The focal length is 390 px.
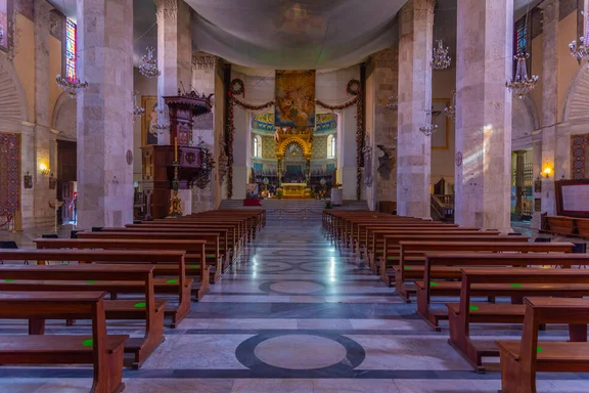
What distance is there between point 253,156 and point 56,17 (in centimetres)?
1774

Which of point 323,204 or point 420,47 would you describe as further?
point 323,204

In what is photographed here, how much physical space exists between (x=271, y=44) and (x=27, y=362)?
1769 centimetres

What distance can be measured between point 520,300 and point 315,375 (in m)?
2.43

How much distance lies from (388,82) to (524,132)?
7091 mm

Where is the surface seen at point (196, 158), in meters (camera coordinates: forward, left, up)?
(13.42, 3.40, 1.34)

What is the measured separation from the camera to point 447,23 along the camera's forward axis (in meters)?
17.1

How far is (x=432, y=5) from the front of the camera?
46.6 ft

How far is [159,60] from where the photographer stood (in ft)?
47.1

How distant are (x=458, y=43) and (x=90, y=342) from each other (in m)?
9.68

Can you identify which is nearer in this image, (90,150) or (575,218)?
(90,150)

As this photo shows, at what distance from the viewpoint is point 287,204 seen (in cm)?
2316

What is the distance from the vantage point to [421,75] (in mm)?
14334

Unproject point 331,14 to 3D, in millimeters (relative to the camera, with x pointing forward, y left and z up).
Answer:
(14833, -1434, 6977)

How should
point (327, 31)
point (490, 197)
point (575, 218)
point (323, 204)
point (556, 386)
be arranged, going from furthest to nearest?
point (323, 204) → point (327, 31) → point (575, 218) → point (490, 197) → point (556, 386)

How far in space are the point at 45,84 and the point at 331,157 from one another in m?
21.8

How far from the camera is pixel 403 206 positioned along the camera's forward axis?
14.7m

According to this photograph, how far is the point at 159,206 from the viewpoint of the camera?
13.9 meters

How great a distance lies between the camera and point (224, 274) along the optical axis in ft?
21.4

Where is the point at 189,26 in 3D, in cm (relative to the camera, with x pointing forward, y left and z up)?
(1553, 423, 687)

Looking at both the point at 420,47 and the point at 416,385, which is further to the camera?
the point at 420,47

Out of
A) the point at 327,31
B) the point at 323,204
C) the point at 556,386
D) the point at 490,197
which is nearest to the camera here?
the point at 556,386

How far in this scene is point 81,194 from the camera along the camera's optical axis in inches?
351
